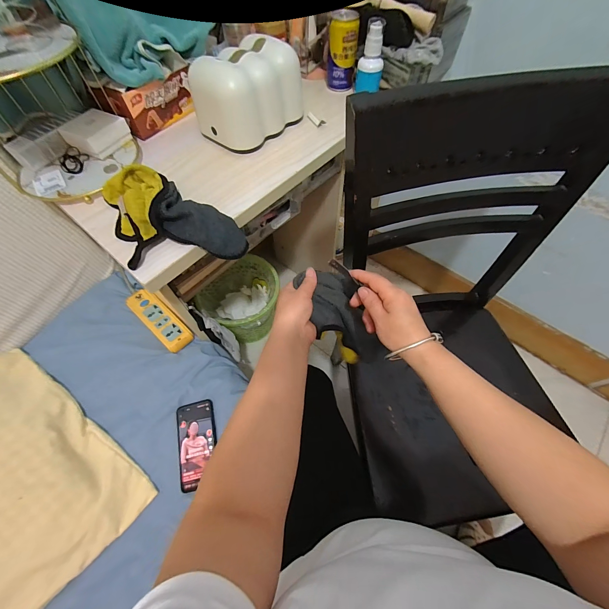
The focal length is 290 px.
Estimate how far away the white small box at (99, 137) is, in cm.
49.9
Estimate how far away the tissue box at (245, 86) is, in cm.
50.8
